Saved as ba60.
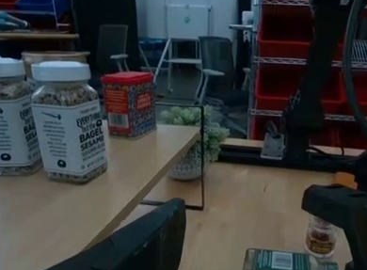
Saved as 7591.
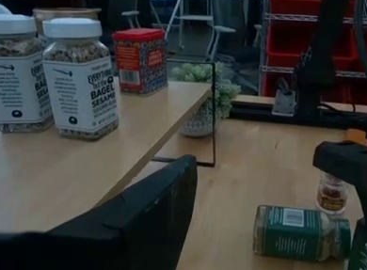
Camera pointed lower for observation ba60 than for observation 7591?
No.
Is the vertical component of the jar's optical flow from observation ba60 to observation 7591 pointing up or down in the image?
Up.
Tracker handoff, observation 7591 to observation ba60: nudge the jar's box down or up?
Down.
